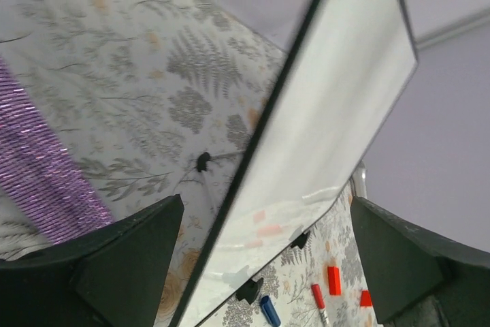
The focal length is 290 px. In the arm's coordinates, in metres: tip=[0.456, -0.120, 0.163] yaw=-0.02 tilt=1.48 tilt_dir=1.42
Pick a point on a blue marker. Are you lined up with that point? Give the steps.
Blue marker: at (266, 306)
Going straight down, the gripper lands at: (218, 216)
Error right in the image ~ 0.214 m
Error up in the image ~ -0.024 m
Image right, in the arm's axes = (cos(yaw), sin(yaw)) = (cos(-0.02), sin(-0.02)) = (1.000, -0.020)
Image up, in the arm's axes = (-sin(yaw), cos(yaw)) = (0.020, 1.000)
Move = error right * image right + error up * image up = 0.214 * (1.000, -0.020) + (-0.024) * (0.020, 1.000) = (0.214, -0.028) m
Goal = tip + move = (0.456, -0.120) + (0.214, -0.028) = (0.670, -0.148) m
Length of the move = sqrt(0.214**2 + (-0.028)**2) = 0.216 m
Lined up (within 0.02 m)? 0.216 >= 0.02, so no
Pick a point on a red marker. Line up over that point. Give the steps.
Red marker: at (316, 289)
Going straight down, the gripper lands at: (218, 216)
Error right in the image ~ 0.357 m
Error up in the image ~ 0.012 m, ignoring height (the point only appears below the landing spot because of the viewpoint)
Image right, in the arm's axes = (cos(yaw), sin(yaw)) = (cos(-0.02), sin(-0.02)) = (1.000, -0.020)
Image up, in the arm's axes = (-sin(yaw), cos(yaw)) = (0.020, 1.000)
Move = error right * image right + error up * image up = 0.357 * (1.000, -0.020) + 0.012 * (0.020, 1.000) = (0.357, 0.005) m
Goal = tip + move = (0.456, -0.120) + (0.357, 0.005) = (0.813, -0.115) m
Length of the move = sqrt(0.357**2 + 0.005**2) = 0.357 m
Lined up before the move (within 0.02 m)? 0.357 >= 0.02, so no
